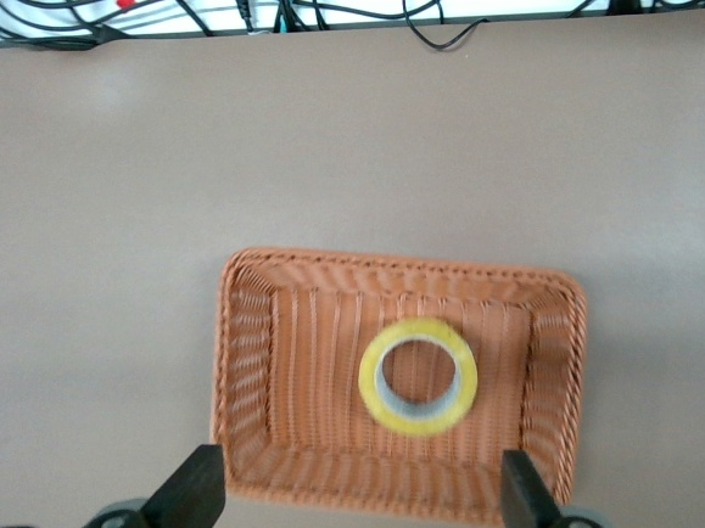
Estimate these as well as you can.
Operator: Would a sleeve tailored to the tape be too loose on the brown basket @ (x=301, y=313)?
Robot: no
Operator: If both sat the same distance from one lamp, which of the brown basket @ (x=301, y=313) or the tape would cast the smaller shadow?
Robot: the tape
